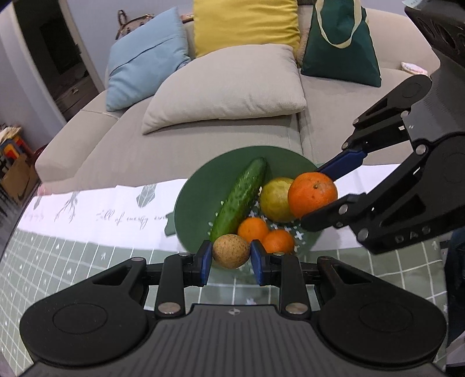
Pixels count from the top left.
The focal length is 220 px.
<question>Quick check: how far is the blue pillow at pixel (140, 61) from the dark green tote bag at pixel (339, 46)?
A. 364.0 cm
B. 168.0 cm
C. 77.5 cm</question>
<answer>C.</answer>
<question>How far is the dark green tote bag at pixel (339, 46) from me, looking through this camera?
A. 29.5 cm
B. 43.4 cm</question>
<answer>B.</answer>
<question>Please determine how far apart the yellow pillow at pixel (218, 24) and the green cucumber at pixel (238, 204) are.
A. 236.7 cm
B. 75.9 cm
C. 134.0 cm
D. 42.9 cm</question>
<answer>B.</answer>
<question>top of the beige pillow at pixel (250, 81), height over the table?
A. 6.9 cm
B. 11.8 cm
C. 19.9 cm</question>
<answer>B.</answer>
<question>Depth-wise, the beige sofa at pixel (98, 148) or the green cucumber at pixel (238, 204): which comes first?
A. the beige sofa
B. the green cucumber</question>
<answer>B.</answer>
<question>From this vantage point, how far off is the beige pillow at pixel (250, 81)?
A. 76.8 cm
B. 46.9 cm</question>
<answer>B.</answer>
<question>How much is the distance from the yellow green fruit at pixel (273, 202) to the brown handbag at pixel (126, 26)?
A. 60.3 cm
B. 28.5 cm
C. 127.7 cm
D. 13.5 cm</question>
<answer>C.</answer>
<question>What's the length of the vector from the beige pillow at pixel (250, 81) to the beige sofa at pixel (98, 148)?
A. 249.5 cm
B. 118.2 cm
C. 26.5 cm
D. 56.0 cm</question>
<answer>D.</answer>
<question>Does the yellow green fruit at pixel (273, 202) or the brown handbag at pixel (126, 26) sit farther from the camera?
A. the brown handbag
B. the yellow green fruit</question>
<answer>A.</answer>
